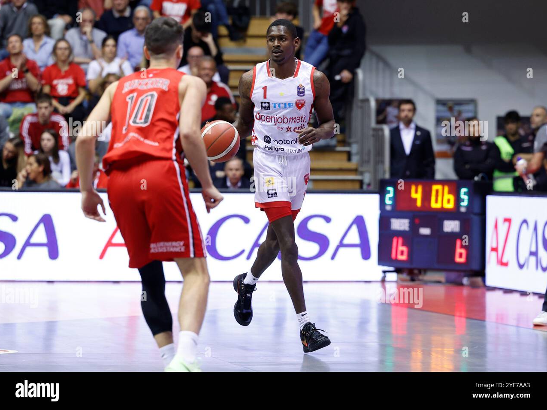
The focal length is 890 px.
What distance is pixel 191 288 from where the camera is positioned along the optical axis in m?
5.17

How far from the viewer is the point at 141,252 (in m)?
5.23

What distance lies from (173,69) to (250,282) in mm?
2848

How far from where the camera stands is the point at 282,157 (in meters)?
7.32

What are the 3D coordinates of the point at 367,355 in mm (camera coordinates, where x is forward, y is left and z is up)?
(6731, -713, -1136)

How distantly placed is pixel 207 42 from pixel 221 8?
146cm

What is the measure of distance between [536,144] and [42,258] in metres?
6.73

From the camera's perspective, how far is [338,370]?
6.06 metres

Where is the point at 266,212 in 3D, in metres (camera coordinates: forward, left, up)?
(7.18, 0.06, -0.06)

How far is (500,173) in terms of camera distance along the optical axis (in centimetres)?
1417

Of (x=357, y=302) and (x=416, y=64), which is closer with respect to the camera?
(x=357, y=302)

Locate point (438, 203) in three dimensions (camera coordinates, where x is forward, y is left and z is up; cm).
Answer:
(1219, -225, 2)

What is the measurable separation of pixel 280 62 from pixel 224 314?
9.77 feet

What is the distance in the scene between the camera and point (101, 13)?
16.6 meters

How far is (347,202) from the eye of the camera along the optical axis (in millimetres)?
12602

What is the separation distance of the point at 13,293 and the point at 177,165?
617 centimetres

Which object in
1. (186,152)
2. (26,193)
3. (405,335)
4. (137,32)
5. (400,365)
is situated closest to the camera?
(186,152)

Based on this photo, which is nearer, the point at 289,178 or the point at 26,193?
the point at 289,178

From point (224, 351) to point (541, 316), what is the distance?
3.32 meters

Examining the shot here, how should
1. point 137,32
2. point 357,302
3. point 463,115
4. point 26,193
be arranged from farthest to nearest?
1. point 463,115
2. point 137,32
3. point 26,193
4. point 357,302

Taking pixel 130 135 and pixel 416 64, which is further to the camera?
pixel 416 64

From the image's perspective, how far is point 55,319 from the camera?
8.57m

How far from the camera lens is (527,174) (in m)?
11.7
